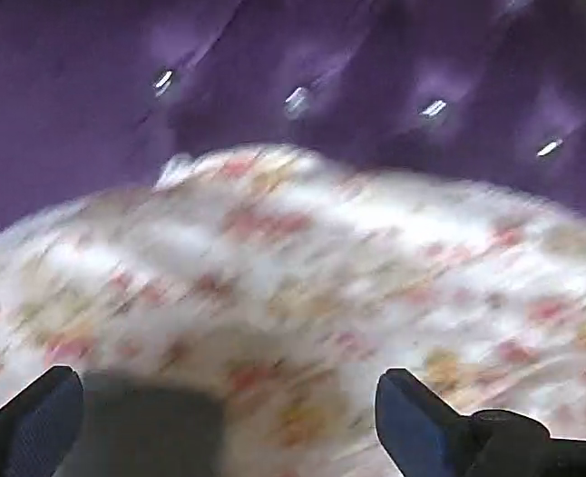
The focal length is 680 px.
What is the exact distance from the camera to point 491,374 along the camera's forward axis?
0.342 metres

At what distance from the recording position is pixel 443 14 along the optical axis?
1.582ft

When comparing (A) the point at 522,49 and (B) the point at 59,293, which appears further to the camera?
(A) the point at 522,49

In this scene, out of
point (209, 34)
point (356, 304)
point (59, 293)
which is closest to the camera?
point (59, 293)

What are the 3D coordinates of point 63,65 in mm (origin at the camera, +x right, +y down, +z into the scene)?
(-137, -104, 383)

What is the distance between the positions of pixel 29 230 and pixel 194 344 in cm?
11.8

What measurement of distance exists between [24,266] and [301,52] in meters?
0.264

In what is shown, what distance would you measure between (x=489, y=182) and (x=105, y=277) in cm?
32.5

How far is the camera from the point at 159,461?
0.843 feet

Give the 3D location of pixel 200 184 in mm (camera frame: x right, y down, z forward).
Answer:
(-63, -37, 460)

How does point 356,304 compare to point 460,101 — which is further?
point 460,101

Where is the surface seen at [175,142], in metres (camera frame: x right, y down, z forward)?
(-0.085, -0.070, 0.485)

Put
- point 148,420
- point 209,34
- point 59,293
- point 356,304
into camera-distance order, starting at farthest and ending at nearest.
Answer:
point 209,34 → point 356,304 → point 59,293 → point 148,420

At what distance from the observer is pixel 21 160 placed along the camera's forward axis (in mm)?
358

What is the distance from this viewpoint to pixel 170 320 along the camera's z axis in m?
0.324

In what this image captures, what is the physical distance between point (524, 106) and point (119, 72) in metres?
0.306

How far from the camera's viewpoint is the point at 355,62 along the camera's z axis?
1.634ft

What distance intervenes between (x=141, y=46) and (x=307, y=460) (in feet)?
0.987

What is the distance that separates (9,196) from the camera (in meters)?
0.350

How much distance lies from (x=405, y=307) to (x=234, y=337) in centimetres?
10.7

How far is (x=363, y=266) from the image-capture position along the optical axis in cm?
40.8

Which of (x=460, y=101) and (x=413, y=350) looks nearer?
(x=413, y=350)

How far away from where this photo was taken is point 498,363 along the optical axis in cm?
35.2
